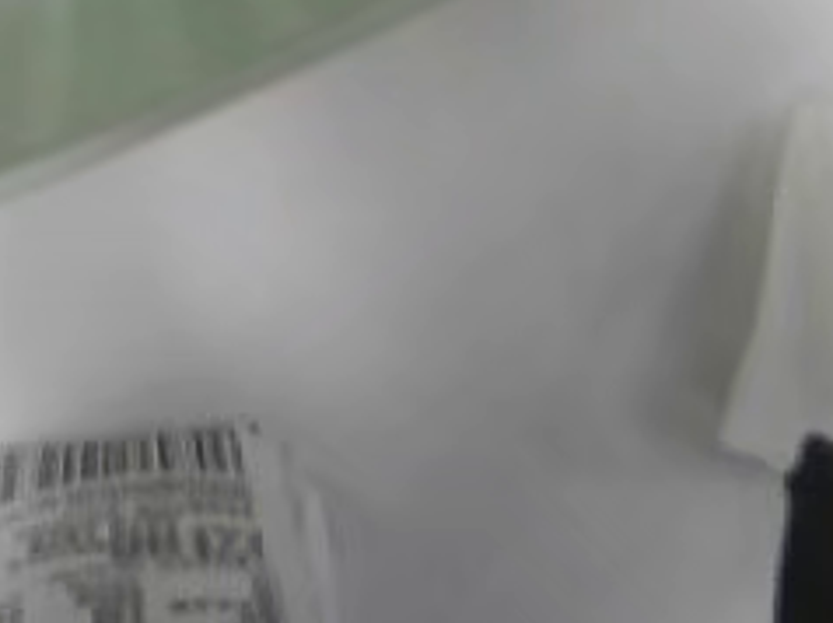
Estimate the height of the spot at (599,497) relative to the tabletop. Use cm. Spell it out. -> Zero centimetres
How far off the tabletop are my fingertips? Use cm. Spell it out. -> Eleven centimetres
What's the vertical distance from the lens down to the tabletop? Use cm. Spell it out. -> Twenty-two centimetres
